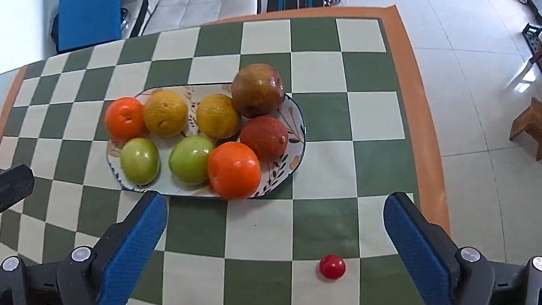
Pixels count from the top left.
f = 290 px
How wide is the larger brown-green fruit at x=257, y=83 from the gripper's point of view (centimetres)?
My estimate is 6.1 cm.
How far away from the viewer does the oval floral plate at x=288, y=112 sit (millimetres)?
It's roughly 370 mm from the lens.
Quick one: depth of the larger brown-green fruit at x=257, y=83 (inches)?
12.7 in, roughly.
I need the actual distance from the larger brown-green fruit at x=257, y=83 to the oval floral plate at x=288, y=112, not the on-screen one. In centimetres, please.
6.8 cm or so.
